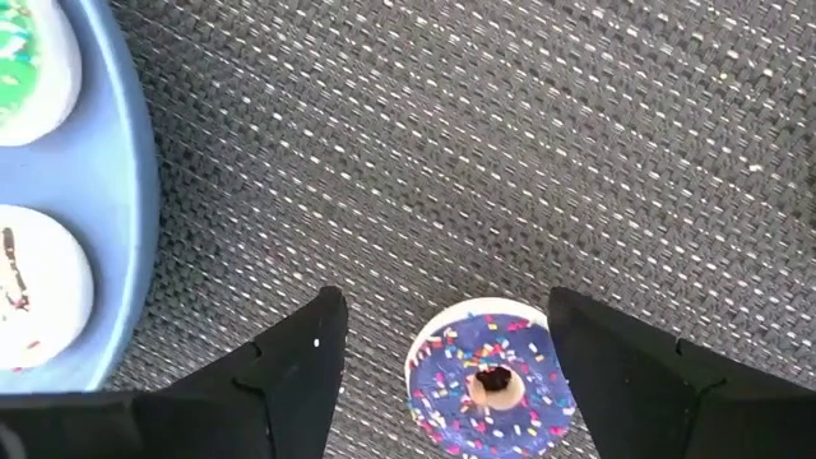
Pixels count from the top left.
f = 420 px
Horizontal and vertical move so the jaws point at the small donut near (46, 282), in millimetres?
left 113, up 3

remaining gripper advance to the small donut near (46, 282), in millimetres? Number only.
7

